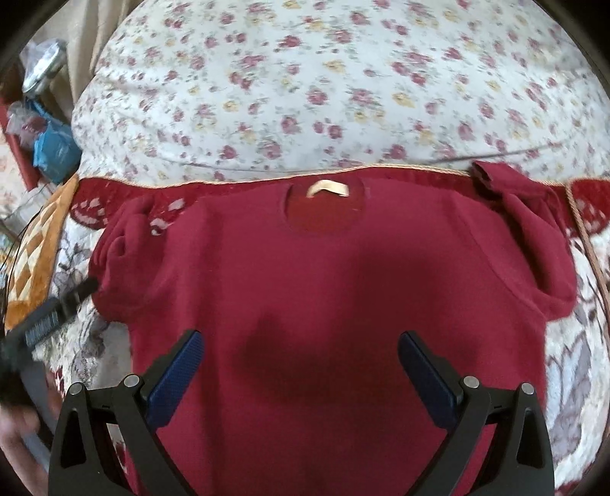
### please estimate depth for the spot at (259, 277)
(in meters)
Roughly 0.206 meters from the viewpoint.

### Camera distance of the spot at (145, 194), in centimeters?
The depth is 38.0 centimeters.

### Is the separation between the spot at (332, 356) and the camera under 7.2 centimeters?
no

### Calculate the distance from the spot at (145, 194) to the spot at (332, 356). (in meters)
It comes to 0.451 meters.

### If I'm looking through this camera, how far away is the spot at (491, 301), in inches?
Roughly 5.6 inches from the viewpoint.

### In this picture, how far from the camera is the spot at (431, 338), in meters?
I'd estimate 0.142 meters.

